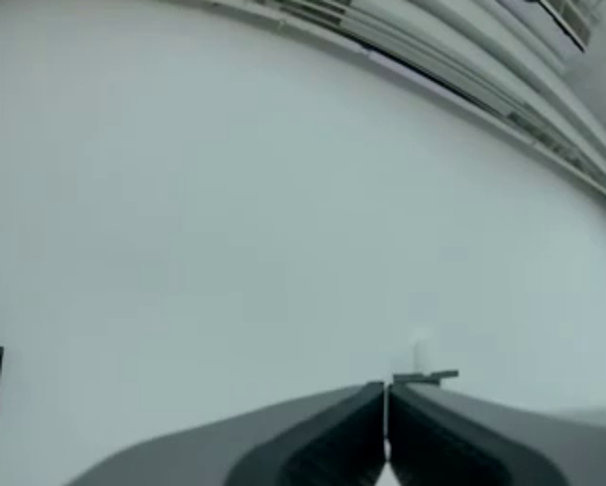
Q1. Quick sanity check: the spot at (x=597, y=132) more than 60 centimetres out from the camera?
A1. Yes

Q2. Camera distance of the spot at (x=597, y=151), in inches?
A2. 52.6 inches

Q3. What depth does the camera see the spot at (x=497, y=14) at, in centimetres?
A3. 90.6 centimetres

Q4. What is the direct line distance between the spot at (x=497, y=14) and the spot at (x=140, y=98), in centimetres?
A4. 148.2 centimetres

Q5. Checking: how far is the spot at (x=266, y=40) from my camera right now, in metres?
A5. 1.083 metres

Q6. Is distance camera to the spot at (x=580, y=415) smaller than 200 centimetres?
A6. Yes

